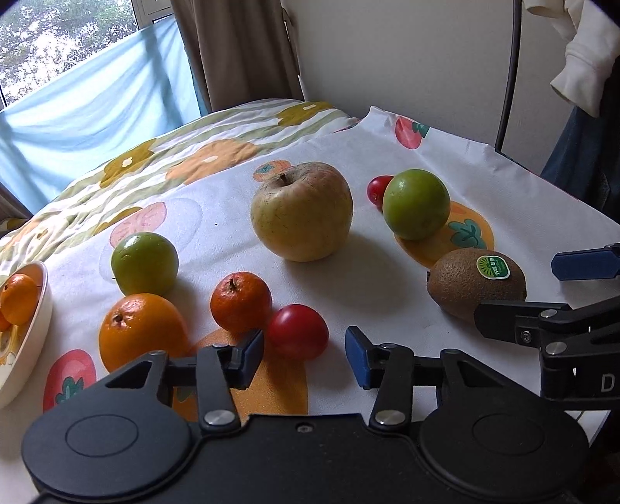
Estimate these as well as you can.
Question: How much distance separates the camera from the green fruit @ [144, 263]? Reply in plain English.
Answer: Close to 18.5cm.

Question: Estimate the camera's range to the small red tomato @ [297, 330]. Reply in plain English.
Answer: Depth: 14.8cm.

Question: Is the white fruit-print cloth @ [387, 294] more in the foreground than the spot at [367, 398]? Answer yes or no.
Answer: no

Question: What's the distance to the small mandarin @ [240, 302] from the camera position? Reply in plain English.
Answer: 16.5cm from the camera.

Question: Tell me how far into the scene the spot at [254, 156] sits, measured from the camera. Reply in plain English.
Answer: Looks like 76.8cm.

